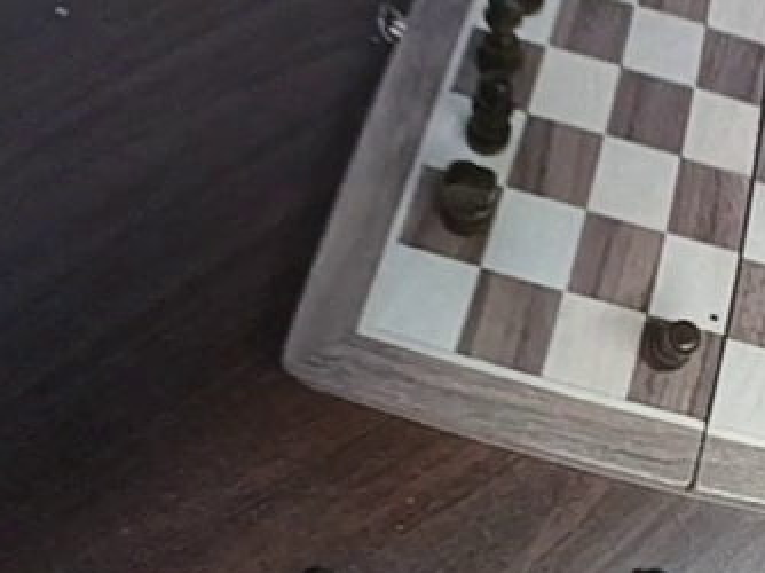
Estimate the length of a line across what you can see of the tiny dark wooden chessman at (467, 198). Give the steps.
Physical size ≈ 1.9 cm
Opposite edges: (441, 192), (496, 206)
Size in the image = √((496 − 441)² + (206 − 192)²) = 57 px
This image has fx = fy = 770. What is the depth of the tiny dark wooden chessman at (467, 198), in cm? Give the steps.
Distance = focal length × physical size / size in the image = 770 × 1.9 / 57 = 25.7 cm
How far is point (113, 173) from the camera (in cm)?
29.5
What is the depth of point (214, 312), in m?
0.277
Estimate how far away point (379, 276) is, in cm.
26.0
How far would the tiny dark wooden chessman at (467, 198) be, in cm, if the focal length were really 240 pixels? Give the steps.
Distance = focal length × physical size / size in the image = 240 × 1.9 / 57 = 8.0 cm
